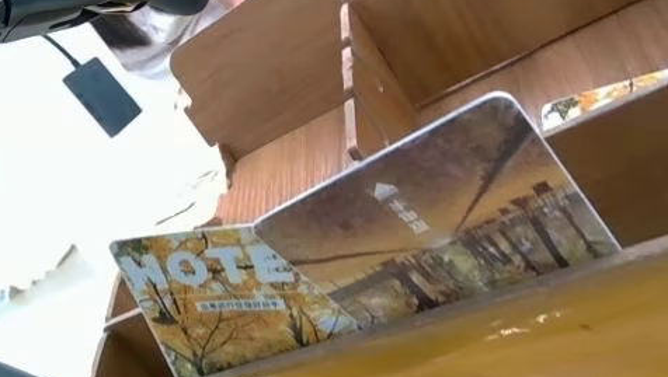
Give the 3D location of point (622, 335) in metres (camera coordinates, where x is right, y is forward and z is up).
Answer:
(0.052, 0.115, -0.027)

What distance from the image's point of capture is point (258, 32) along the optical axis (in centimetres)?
26.9

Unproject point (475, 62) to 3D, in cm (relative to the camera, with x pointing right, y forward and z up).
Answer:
(5.1, 22.8, 4.7)

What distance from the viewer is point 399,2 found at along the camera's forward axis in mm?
221

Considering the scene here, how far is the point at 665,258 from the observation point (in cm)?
10.6

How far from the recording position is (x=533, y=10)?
8.43 inches

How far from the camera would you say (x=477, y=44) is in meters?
0.22

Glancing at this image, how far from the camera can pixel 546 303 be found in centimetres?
11.6

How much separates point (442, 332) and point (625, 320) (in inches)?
1.30

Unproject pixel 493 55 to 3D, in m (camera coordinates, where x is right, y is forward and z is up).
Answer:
(0.057, 0.226, 0.049)

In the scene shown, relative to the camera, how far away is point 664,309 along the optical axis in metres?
0.11

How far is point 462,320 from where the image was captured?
0.12 meters

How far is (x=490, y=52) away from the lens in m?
0.23
